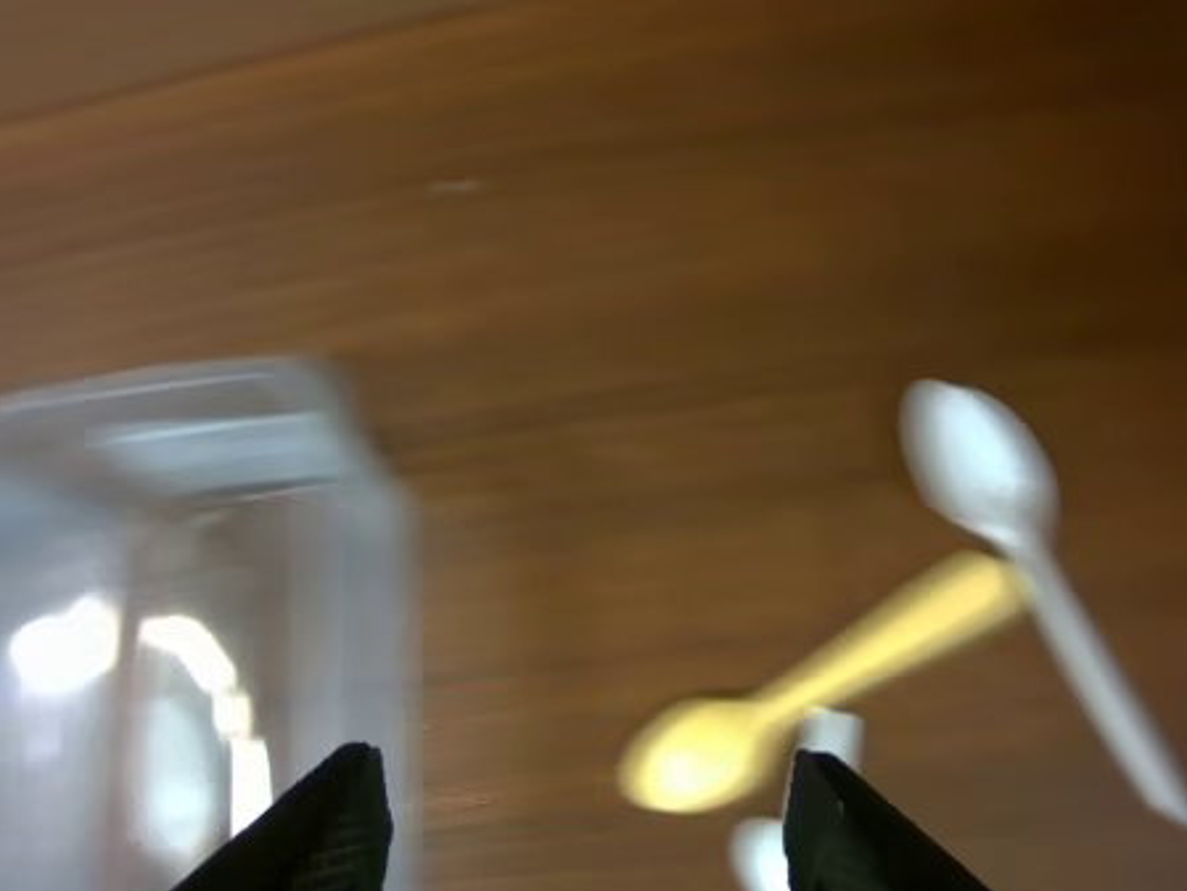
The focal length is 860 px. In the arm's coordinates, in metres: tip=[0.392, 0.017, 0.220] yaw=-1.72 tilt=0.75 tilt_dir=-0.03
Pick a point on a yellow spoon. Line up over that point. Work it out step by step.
Yellow spoon: pixel (701, 754)
Spot straight below the gripper: (654, 766)
Offset right in the picture ≈ 0.017 m
Offset up in the picture ≈ 0.005 m
Picture right, in the arm's axes = (cos(yaw), sin(yaw)) = (cos(-1.72), sin(-1.72)) = (-0.149, -0.989)
Picture up, in the arm's axes = (-sin(yaw), cos(yaw)) = (0.989, -0.149)
Move = offset right × picture right + offset up × picture up = 0.017 × (-0.149, -0.989) + 0.005 × (0.989, -0.149) = (0.002, -0.018) m
Target = tip + move = (0.392, 0.017) + (0.002, -0.018) = (0.394, -0.001) m
Distance to move = √(0.002² + (-0.018)²) = 0.018 m
Lined up before the move (within 0.02 m)? 0.018 < 0.02, so yes
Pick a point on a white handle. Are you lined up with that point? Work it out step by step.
White handle: pixel (1106, 696)
Spot straight below the gripper: (654, 766)
Offset right in the picture ≈ 0.159 m
Offset up in the picture ≈ 0.025 m
Picture right, in the arm's axes = (cos(yaw), sin(yaw)) = (cos(-1.72), sin(-1.72)) = (-0.149, -0.989)
Picture up, in the arm's axes = (-sin(yaw), cos(yaw)) = (0.989, -0.149)
Move = offset right × picture right + offset up × picture up = 0.159 × (-0.149, -0.989) + 0.025 × (0.989, -0.149) = (0.001, -0.161) m
Target = tip + move = (0.392, 0.017) + (0.001, -0.161) = (0.393, -0.144) m
Distance to move = √(0.001² + (-0.161)²) = 0.161 m
Lined up (within 0.02 m)? 0.161 ≥ 0.02, so no
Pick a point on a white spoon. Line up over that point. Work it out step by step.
White spoon: pixel (971, 448)
Spot straight below the gripper: (654, 766)
Offset right in the picture ≈ 0.120 m
Offset up in the picture ≈ 0.114 m
Picture right, in the arm's axes = (cos(yaw), sin(yaw)) = (cos(-1.72), sin(-1.72)) = (-0.149, -0.989)
Picture up, in the arm's axes = (-sin(yaw), cos(yaw)) = (0.989, -0.149)
Move = offset right × picture right + offset up × picture up = 0.120 × (-0.149, -0.989) + 0.114 × (0.989, -0.149) = (0.095, -0.136) m
Target = tip + move = (0.392, 0.017) + (0.095, -0.136) = (0.487, -0.119) m
Distance to move = √(0.095² + (-0.136)²) = 0.166 m
Lined up before the move (within 0.02 m)? 0.166 ≥ 0.02, so no
